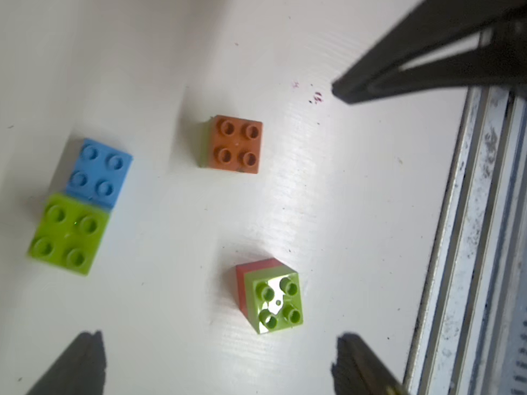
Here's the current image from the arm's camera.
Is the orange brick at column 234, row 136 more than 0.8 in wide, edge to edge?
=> Yes
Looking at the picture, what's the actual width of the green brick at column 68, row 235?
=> Approx. 3.0 cm
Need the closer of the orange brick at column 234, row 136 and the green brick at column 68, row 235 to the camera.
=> The green brick
